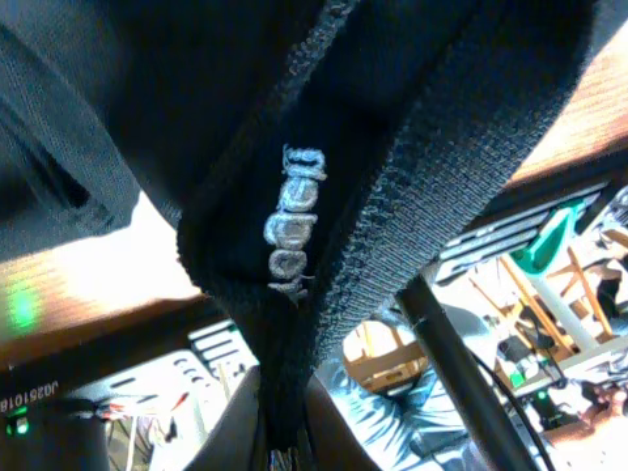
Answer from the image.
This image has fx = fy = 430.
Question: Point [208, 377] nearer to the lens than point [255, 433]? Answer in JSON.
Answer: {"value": false}

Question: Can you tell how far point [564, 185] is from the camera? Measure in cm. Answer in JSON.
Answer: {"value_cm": 30.5}

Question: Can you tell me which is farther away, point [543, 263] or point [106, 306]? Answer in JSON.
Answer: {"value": "point [543, 263]"}

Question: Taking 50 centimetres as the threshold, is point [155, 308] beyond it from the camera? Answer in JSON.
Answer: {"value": false}

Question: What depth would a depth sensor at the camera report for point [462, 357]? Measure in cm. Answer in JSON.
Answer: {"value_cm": 26.3}

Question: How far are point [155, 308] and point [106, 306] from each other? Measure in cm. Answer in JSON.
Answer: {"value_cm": 2.8}

